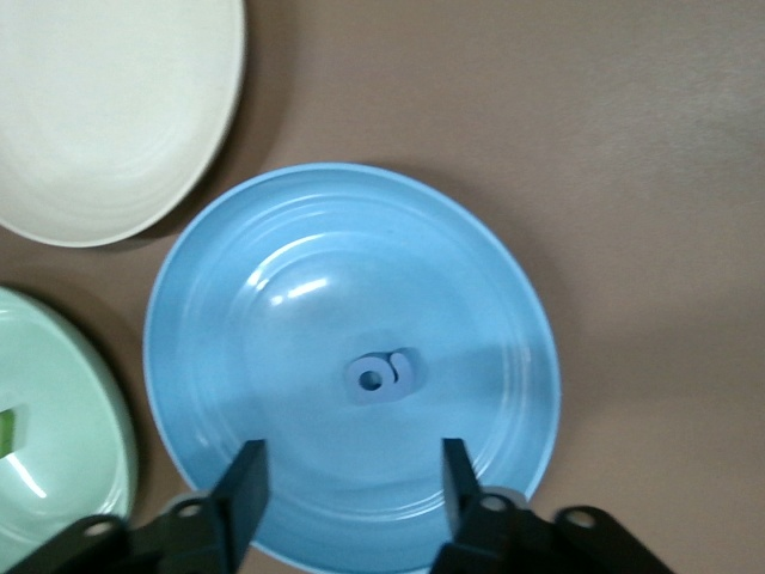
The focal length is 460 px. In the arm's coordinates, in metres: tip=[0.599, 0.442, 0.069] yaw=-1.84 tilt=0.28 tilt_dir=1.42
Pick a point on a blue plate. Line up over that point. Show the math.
Blue plate: pixel (341, 317)
Spot straight below the gripper: (396, 394)
Gap right in the picture ≈ -0.029 m
Gap up in the picture ≈ 0.035 m
Picture right, in the arm's axes = (cos(yaw), sin(yaw)) = (cos(-1.84), sin(-1.84)) = (-0.266, -0.964)
Picture up, in the arm's axes = (-sin(yaw), cos(yaw)) = (0.964, -0.266)
Move = gap right × picture right + gap up × picture up = -0.029 × (-0.266, -0.964) + 0.035 × (0.964, -0.266) = (0.041, 0.019) m
Goal = tip + move = (0.599, 0.442) + (0.041, 0.019) = (0.640, 0.461) m
Length of the move = √(0.041² + 0.019²) = 0.045 m
Lined up before moving (within 0.02 m)? 0.045 ≥ 0.02, so no
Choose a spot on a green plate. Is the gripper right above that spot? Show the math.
Green plate: pixel (67, 447)
Spot straight below the gripper: (396, 394)
Gap right in the picture ≈ -0.214 m
Gap up in the picture ≈ -0.056 m
Picture right, in the arm's axes = (cos(yaw), sin(yaw)) = (cos(-1.84), sin(-1.84)) = (-0.266, -0.964)
Picture up, in the arm's axes = (-sin(yaw), cos(yaw)) = (0.964, -0.266)
Move = gap right × picture right + gap up × picture up = -0.214 × (-0.266, -0.964) + (-0.056) × (0.964, -0.266) = (0.003, 0.221) m
Goal = tip + move = (0.599, 0.442) + (0.003, 0.221) = (0.602, 0.663) m
Length of the move = √(0.003² + 0.221²) = 0.221 m
Lined up (within 0.02 m)? 0.221 ≥ 0.02, so no
